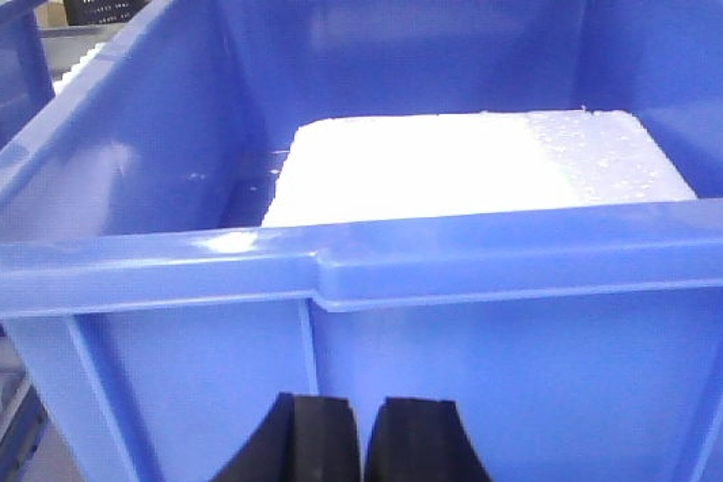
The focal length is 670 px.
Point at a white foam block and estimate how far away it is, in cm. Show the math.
Location: (470, 163)
Opposite edges: (279, 175), (661, 149)
Apparent size = √((661 − 279)² + (175 − 149)²) = 383 px
Real size ≈ 24.5 cm
Distance from the camera = focal length × real size ÷ apparent size = 670 × 24.5 ÷ 383 = 42.9 cm
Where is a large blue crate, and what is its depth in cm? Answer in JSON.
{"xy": [470, 341], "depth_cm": 21.2}
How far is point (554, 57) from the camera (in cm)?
59.1
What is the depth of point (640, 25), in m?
0.48
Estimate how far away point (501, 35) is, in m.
0.58
